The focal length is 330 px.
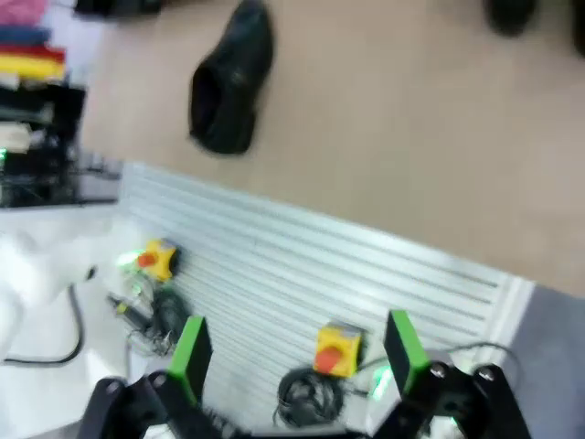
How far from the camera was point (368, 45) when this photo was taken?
41.2 cm

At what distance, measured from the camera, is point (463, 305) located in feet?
1.646

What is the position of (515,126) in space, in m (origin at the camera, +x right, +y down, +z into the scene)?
(0.274, -0.121, 0.332)

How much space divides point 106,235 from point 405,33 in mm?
814

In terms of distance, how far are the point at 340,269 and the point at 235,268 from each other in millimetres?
245

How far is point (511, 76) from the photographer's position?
325 millimetres

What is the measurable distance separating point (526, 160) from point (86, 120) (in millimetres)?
1003

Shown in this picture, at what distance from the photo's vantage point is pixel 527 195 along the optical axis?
0.333 metres

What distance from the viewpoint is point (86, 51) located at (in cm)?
246.9

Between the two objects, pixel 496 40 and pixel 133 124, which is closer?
pixel 496 40

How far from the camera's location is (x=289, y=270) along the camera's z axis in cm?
65.9

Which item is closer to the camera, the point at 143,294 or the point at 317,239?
the point at 317,239

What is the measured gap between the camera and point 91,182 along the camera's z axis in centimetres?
243.5

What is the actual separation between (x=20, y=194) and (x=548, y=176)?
3.630 metres

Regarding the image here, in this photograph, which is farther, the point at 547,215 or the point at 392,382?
the point at 392,382

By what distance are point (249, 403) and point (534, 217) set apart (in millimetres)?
728

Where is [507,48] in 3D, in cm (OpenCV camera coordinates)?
(27.6, -22.6, 32.0)

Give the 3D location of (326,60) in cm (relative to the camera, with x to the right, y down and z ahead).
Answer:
(5.0, -23.9, 44.4)

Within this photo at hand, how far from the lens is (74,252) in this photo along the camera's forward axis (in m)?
0.683

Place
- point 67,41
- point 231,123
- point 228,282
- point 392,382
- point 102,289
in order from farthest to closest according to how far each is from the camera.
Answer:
point 67,41 → point 102,289 → point 228,282 → point 392,382 → point 231,123

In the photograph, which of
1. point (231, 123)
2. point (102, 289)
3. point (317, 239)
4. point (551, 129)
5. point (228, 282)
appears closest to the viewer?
point (551, 129)

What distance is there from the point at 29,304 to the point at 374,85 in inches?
29.80

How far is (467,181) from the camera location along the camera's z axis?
0.370 meters
